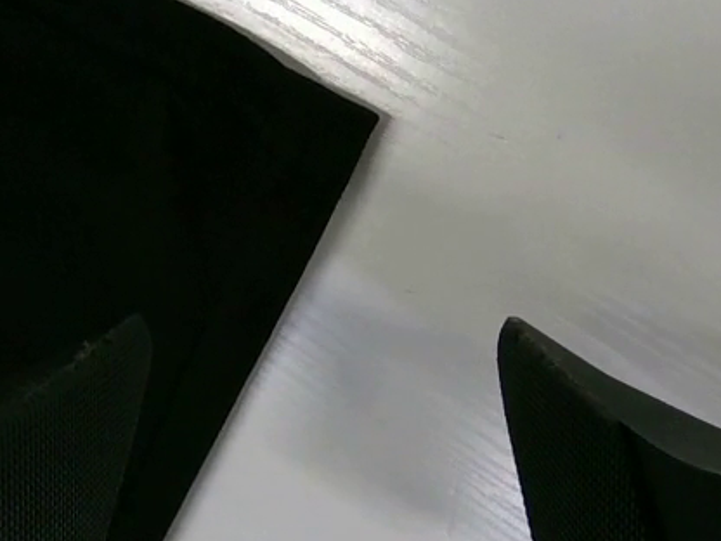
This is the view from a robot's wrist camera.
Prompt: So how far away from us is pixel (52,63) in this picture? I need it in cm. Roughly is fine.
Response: Approximately 19 cm.

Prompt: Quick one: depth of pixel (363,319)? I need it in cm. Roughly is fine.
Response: Approximately 19 cm.

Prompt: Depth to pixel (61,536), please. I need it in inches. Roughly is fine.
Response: Approximately 4 in.

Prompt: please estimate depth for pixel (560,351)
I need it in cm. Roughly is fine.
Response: Approximately 12 cm.

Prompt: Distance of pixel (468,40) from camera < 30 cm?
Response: Yep.

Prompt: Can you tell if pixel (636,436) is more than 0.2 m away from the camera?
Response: Nope.

